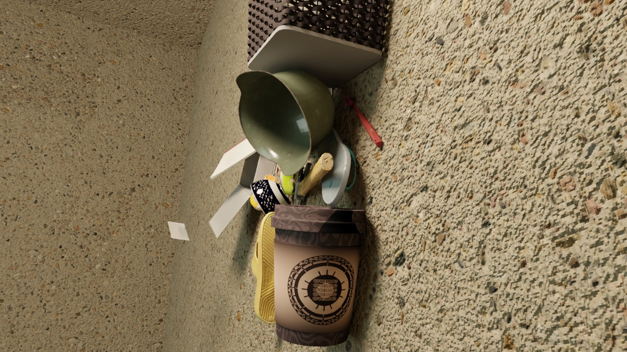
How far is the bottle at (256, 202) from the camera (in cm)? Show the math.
Opposite edges: (271, 174), (253, 208)
Real span ≈ 11.0 cm
Span in the image = √((271 - 253)² + (208 - 174)²) = 38 px
Focal length ≈ 450 px
Distance = focal length × real span / span in the image = 450 × 11.0 / 38 = 130.3 cm
